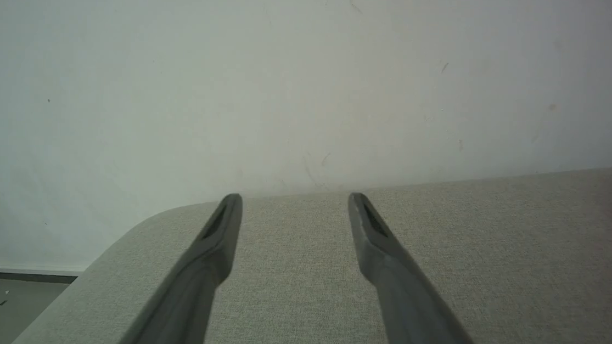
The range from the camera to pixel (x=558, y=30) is 33.6 centimetres.
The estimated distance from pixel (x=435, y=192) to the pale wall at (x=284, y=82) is 27.1 centimetres.
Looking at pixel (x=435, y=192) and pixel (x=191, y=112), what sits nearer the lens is pixel (x=435, y=192).
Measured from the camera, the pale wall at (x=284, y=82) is 42.0 centimetres away.
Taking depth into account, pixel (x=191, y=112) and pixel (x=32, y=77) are 31.7 centimetres apart.
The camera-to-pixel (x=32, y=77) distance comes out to 46.8 centimetres.
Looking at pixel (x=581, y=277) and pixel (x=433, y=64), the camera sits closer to pixel (x=581, y=277).
